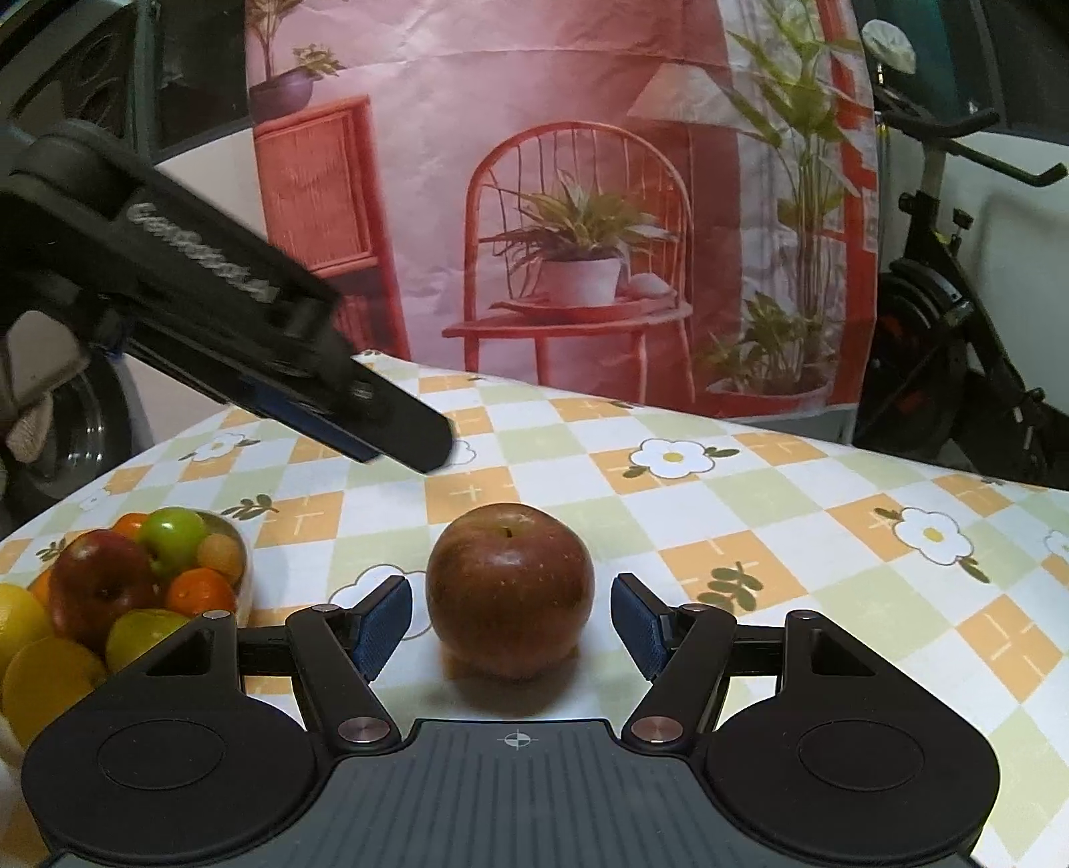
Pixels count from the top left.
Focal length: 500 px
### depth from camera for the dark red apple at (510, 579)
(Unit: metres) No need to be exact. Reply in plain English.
0.15 m or so.

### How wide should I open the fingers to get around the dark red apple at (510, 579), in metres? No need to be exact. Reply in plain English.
I'd say 0.06 m.

